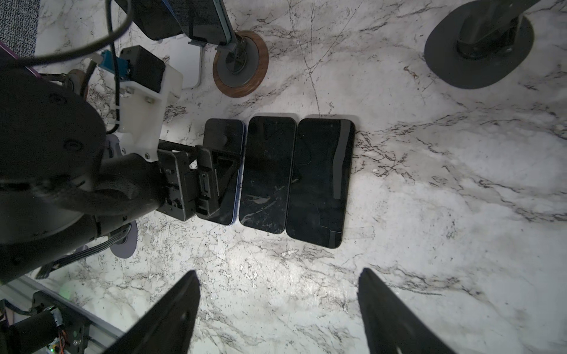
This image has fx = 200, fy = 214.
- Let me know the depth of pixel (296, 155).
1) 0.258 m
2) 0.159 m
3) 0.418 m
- 1) 0.258 m
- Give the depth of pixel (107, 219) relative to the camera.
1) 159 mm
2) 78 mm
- 1) 159 mm
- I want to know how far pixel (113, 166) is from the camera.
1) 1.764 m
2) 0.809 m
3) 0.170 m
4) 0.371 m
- 3) 0.170 m
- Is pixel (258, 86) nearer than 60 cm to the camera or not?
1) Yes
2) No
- 1) Yes
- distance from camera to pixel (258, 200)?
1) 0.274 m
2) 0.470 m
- 1) 0.274 m
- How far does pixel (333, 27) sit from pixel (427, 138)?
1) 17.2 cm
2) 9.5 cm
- 1) 17.2 cm
